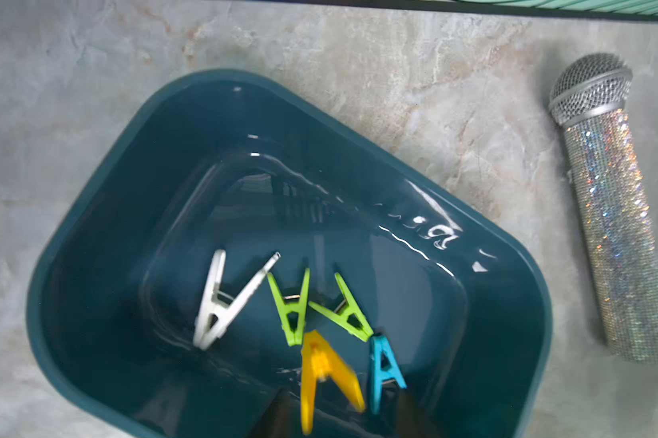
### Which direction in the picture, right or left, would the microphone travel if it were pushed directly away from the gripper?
right

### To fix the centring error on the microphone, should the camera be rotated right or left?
right

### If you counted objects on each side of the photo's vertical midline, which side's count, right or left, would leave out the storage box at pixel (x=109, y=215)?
right

